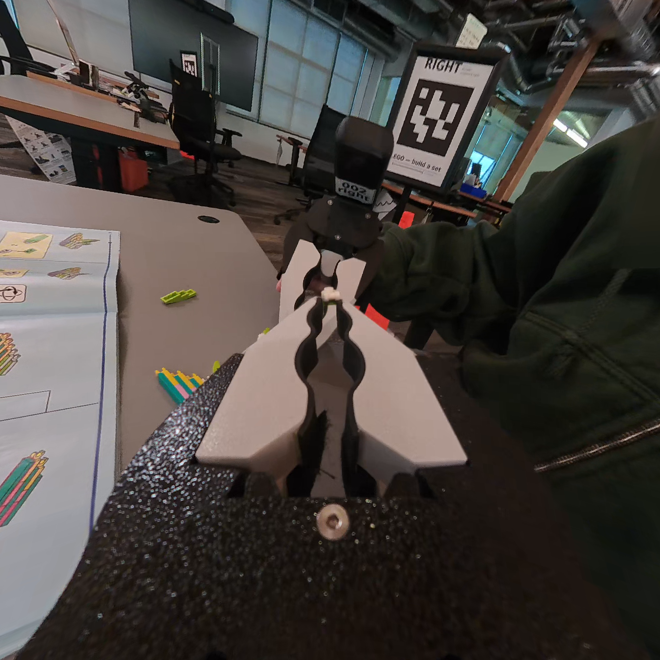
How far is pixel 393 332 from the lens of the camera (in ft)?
5.036

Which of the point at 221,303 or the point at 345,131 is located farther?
the point at 221,303

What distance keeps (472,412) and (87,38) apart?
24.785 feet

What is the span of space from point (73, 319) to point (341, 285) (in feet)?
0.678

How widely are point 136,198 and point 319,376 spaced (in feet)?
1.552

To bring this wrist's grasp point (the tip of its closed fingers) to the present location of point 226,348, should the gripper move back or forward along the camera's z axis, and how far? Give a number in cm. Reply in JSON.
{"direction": "forward", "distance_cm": 8.6}

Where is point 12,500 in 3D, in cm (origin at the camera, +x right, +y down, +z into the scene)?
(-13.9, 7.5, 12.1)

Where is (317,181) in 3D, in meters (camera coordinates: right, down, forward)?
(-0.120, -1.422, 2.648)

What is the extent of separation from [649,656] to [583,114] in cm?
708.4

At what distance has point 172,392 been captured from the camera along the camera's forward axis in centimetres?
18.1

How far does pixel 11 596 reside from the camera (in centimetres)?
10.0

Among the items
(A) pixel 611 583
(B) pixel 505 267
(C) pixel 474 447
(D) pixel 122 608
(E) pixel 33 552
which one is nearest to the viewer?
(D) pixel 122 608

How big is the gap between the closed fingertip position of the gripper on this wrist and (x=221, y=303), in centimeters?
17.9

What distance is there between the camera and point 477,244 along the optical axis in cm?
35.7

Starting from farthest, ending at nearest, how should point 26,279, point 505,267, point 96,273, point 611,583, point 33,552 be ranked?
point 505,267 > point 96,273 > point 26,279 > point 611,583 > point 33,552

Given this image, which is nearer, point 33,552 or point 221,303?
point 33,552

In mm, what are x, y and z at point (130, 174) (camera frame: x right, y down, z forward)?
(-1671, -1307, 2322)

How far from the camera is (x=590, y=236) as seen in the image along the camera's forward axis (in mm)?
234

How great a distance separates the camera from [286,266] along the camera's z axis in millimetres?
251

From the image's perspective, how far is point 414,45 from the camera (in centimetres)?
71.3

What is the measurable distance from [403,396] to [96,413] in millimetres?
179

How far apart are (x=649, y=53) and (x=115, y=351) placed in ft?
19.211

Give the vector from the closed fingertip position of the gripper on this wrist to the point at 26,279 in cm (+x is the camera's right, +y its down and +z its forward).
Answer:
(-23.4, -2.4, 6.1)

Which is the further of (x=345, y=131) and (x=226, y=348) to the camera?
(x=226, y=348)

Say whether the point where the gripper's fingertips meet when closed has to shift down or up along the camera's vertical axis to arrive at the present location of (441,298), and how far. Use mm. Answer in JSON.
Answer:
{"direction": "up", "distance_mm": 26}

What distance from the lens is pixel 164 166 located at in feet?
11.412

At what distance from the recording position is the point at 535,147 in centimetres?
390.7
